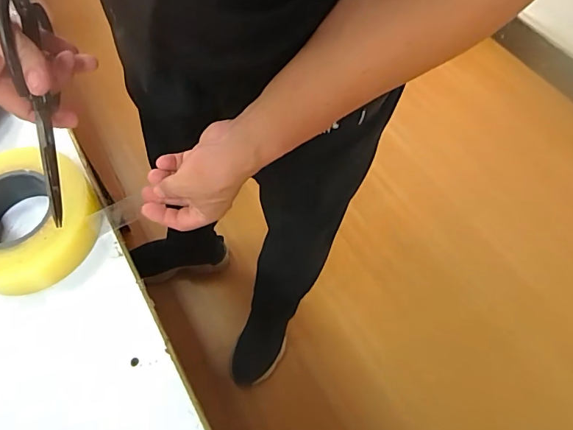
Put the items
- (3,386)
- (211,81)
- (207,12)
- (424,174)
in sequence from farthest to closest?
(424,174) > (3,386) > (211,81) > (207,12)

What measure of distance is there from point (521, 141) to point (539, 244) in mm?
433

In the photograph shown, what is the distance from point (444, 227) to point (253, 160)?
1080mm

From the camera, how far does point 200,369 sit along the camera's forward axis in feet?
3.342

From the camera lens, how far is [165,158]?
42.4cm

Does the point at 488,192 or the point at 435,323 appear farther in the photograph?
the point at 488,192

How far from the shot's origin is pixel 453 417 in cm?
94.0

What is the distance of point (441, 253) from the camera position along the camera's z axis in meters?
1.236

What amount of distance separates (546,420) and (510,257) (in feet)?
1.407

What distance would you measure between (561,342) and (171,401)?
93.1 centimetres

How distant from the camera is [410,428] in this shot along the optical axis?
3.031 feet

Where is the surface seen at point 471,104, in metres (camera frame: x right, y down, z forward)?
(0.657, -0.400, 1.619)

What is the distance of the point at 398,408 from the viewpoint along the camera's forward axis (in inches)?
37.54

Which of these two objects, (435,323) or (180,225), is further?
(435,323)

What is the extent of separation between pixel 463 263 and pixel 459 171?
39.9cm

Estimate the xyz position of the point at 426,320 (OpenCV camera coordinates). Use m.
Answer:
(0.339, 0.259, 1.100)

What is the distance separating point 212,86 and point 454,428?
0.861m

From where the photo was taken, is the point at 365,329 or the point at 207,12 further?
the point at 365,329

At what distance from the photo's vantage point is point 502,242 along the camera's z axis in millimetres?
1277

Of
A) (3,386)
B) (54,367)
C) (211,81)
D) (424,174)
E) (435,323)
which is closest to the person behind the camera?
(211,81)

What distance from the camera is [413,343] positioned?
1.060 metres

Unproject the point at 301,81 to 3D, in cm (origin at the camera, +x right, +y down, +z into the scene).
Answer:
(1.0, -10.1, 32.4)

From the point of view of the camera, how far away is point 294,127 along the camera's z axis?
1.095ft
